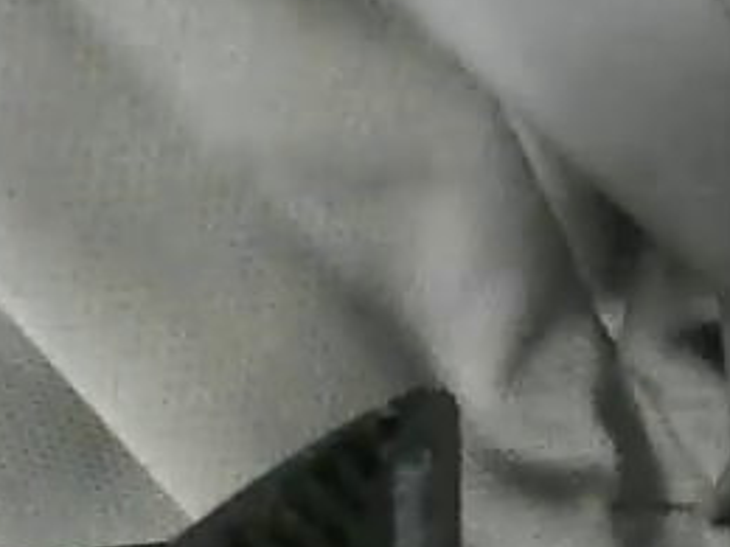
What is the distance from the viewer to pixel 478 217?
143mm

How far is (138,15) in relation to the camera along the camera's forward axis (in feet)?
0.449

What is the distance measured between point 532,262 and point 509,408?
0.019m

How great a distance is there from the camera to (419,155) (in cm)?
14.1

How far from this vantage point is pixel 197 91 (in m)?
0.140

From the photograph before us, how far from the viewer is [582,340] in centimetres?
15.0

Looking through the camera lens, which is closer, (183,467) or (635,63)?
(635,63)

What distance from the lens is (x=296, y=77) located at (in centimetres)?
13.8

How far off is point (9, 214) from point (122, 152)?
13mm

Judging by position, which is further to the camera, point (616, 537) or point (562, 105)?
point (616, 537)

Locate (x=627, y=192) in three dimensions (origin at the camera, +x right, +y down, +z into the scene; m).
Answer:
(0.029, -0.009, 0.136)

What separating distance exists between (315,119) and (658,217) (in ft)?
0.128

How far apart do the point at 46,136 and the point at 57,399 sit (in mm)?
38

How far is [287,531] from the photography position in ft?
0.354

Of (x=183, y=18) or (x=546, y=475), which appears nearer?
(x=183, y=18)

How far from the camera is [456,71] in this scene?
5.42 inches

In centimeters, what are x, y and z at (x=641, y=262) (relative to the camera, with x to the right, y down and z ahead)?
(3.2, -0.1, 14.6)

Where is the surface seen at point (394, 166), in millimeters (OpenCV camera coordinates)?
(3, -12, 142)

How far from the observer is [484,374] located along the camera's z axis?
0.495ft

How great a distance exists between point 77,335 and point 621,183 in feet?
0.204

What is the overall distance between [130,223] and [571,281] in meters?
0.050
